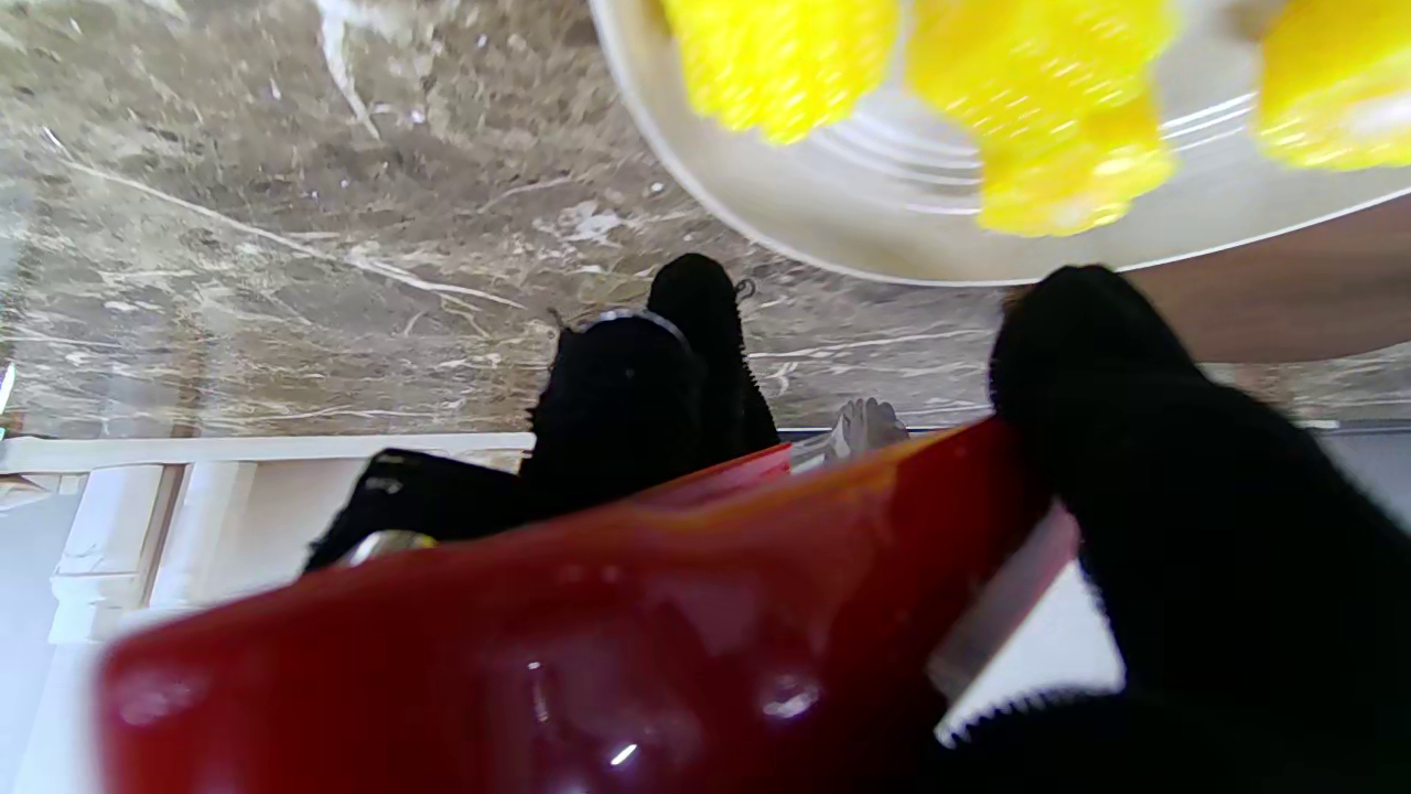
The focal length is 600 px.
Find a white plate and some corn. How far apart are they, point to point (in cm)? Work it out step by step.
White plate: pixel (854, 200), depth ≈ 20.0 cm
Corn: pixel (781, 56), depth ≈ 10.9 cm
Offset across the image ≈ 3.9 cm
Depth offset = 20.0 - 10.9 = 9.1 cm
Distance = √(offset across the image² + depth offset²) = √(3.9² + 9.1²) = 9.9 cm
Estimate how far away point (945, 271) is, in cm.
21.6
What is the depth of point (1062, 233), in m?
0.180
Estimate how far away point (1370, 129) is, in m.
0.138
